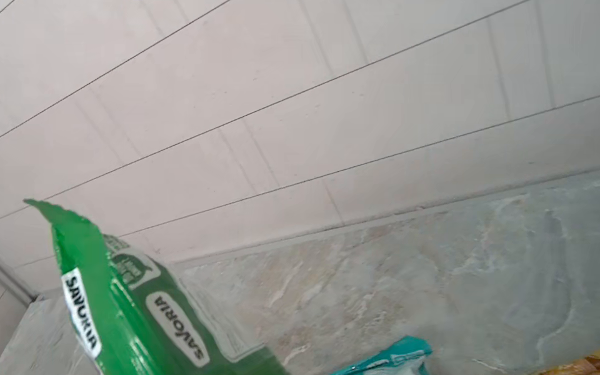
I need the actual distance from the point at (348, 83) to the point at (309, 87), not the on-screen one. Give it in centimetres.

4.4

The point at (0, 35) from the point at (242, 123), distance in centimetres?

35.1

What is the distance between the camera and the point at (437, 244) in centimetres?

55.3

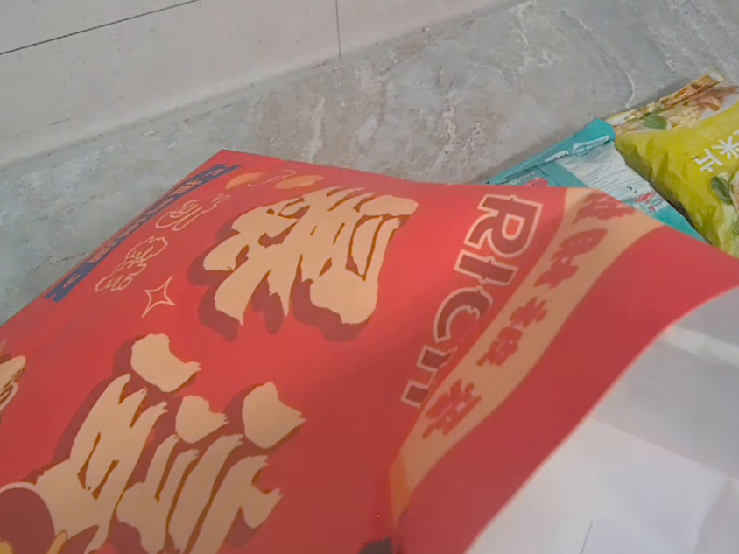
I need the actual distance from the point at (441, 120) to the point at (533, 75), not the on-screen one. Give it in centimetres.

10.1

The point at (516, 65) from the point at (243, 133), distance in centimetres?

24.5

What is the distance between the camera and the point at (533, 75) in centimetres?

49.6

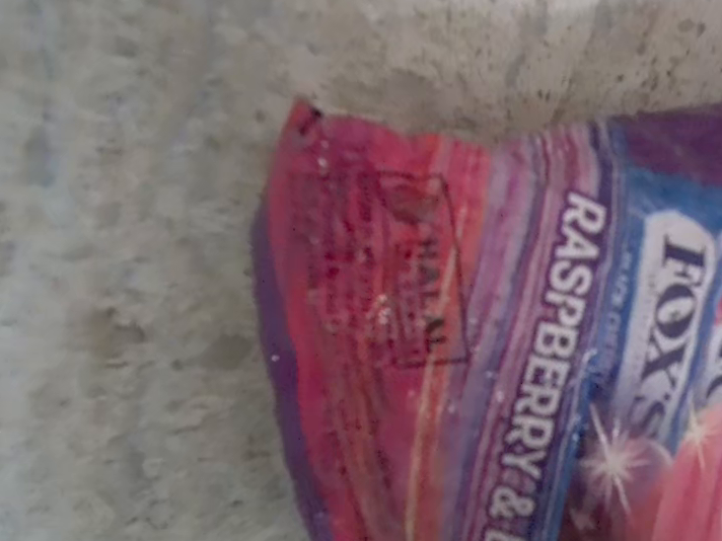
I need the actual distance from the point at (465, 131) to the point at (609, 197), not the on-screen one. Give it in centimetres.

3.2

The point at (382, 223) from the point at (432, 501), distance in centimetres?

3.1

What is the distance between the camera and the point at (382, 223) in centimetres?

7.9

